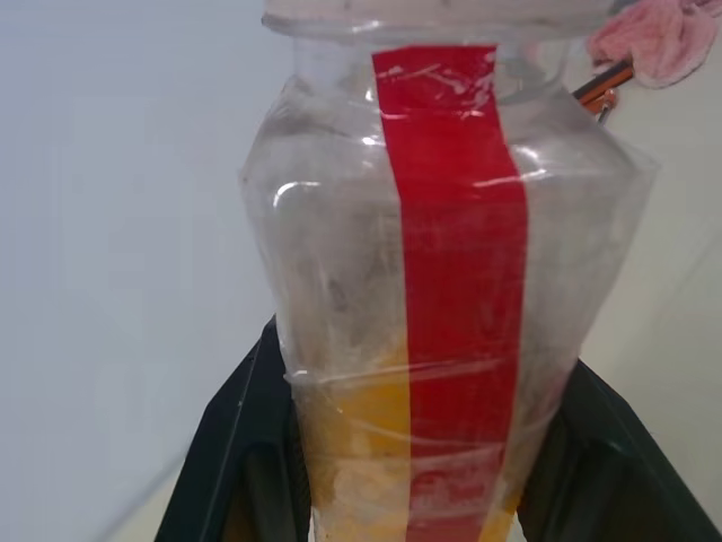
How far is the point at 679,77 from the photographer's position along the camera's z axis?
0.53 meters

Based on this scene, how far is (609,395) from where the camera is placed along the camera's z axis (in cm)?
6.8

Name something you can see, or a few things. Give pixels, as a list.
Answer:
- bottle [451, 282]

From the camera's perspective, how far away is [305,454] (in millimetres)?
66

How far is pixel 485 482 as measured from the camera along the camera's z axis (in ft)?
0.21

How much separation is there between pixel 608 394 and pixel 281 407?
0.05 m

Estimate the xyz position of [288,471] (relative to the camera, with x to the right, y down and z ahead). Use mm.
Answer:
(-11, 28, 61)

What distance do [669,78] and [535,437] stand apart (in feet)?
2.10

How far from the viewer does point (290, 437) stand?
0.199ft

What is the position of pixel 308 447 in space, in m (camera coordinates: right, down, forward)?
(-0.009, 0.026, 0.065)

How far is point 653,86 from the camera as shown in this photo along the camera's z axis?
0.55m

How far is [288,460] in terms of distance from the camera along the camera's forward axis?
60 mm

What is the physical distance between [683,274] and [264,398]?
351 mm

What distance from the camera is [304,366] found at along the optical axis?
6.3 centimetres
